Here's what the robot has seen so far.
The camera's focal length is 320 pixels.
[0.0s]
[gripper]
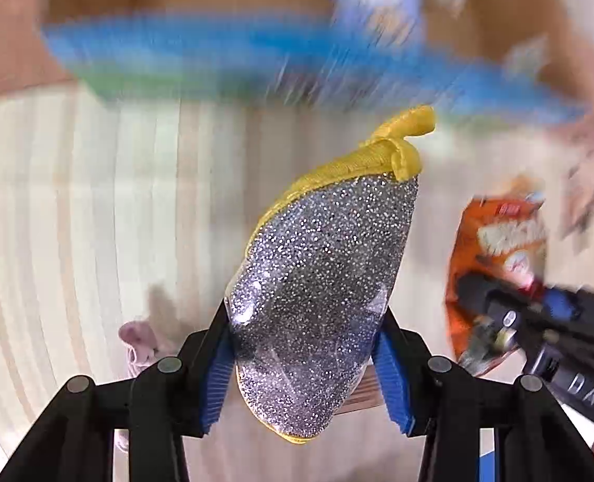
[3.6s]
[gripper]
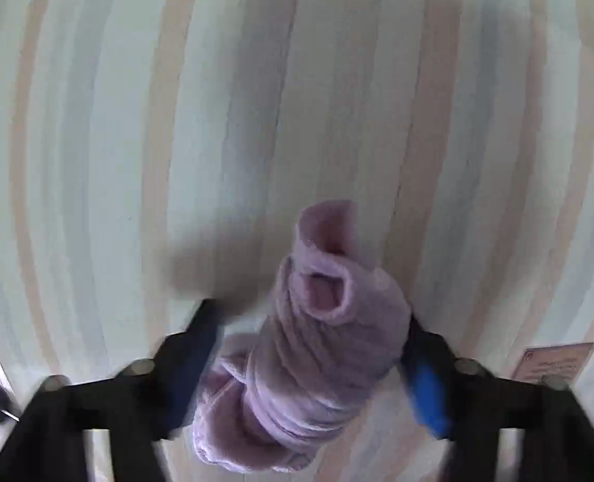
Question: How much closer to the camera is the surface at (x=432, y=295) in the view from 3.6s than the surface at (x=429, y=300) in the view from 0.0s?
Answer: 15.4 cm.

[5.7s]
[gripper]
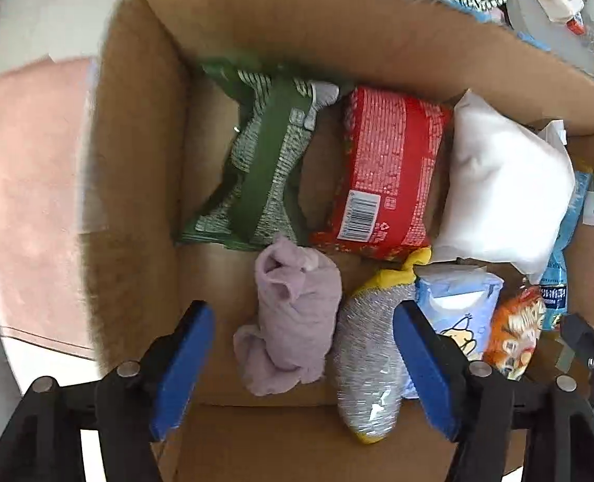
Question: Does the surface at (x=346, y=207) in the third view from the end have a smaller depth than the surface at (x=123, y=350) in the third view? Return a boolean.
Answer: True

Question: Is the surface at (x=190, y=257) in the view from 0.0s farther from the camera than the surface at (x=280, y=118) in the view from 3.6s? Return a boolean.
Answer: True

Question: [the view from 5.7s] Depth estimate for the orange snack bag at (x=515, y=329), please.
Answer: Approximately 19.0 cm.

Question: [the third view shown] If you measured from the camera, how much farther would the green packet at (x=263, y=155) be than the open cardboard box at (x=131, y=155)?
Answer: Approximately 2.1 cm.

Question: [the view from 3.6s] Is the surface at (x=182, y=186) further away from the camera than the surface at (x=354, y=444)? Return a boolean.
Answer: False

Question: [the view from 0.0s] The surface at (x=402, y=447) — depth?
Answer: Approximately 27.9 cm.

